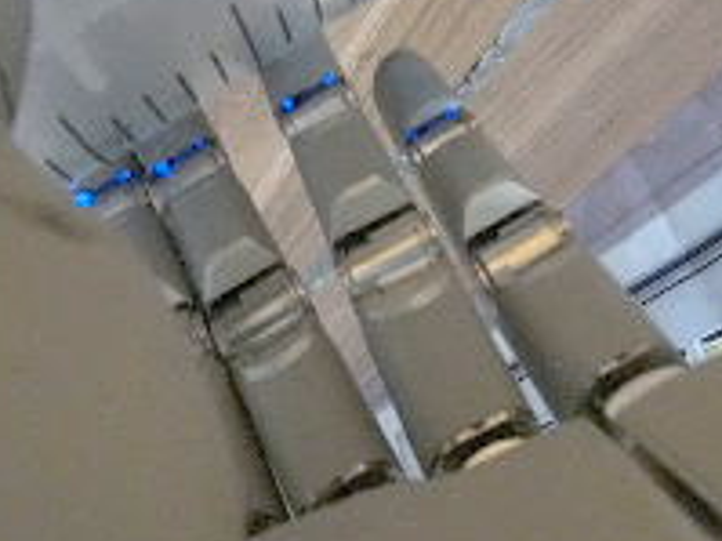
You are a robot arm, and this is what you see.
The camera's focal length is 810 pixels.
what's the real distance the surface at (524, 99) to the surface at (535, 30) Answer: ~6.1 cm
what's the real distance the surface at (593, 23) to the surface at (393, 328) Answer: ~25.1 cm
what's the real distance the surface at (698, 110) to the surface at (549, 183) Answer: ~10.1 cm
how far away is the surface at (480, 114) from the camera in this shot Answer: ~35.3 cm
